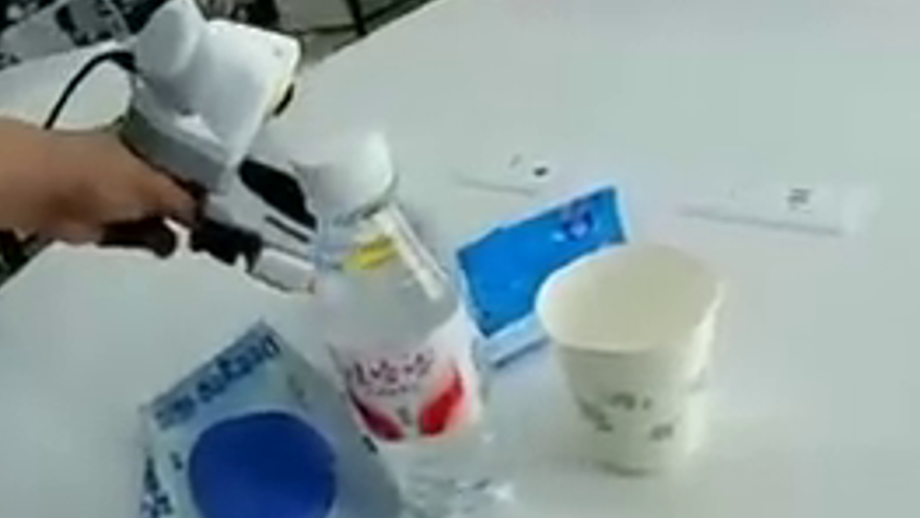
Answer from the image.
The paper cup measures 2.5 inches across.
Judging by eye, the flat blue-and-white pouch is 13.4 inches from the camera.
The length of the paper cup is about 3.7 inches.
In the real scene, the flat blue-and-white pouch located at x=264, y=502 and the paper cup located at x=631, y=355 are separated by 7.9 inches, point to point.
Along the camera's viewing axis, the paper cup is 11.1 inches out.
